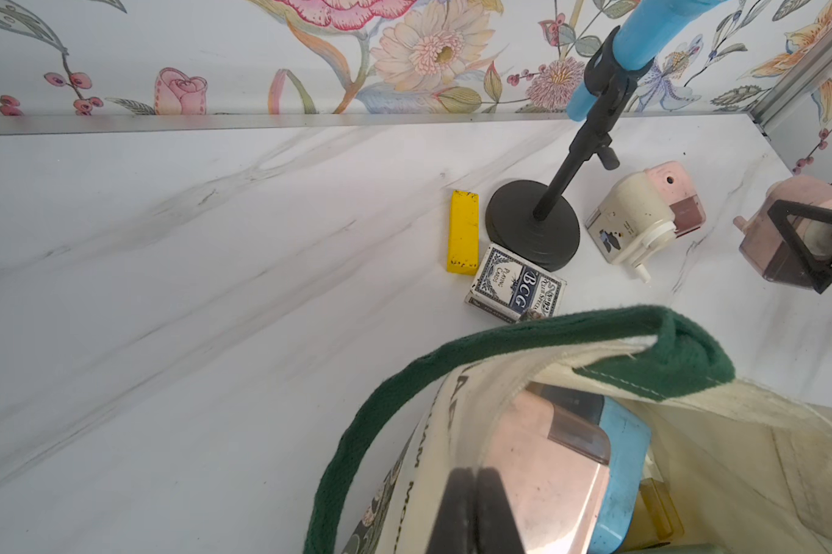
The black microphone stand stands 18 centimetres high.
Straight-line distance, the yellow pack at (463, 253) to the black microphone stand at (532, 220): 9 centimetres.
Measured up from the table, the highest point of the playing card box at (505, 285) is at 2 centimetres.
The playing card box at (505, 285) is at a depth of 40 centimetres.
